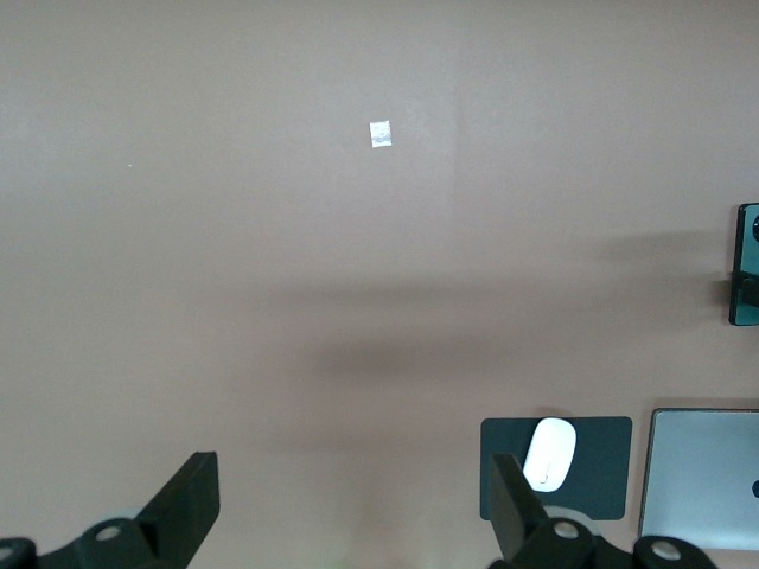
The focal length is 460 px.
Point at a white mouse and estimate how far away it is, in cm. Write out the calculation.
Pixel: (552, 447)
Edges: (528, 448), (571, 461)
Size in pixels = sqrt((571 - 528)^2 + (461 - 448)^2) = 45 px
Actual size: about 6.1 cm
Depth = focal length * actual size / size in pixels = 460 * 6.1 / 45 = 62.4 cm
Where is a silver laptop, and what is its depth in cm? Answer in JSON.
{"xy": [702, 474], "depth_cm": 62.9}
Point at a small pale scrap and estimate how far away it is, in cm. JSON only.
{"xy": [377, 129], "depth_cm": 56.2}
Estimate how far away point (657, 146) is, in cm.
55.1
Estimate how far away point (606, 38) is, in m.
0.53
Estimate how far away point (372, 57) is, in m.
0.54
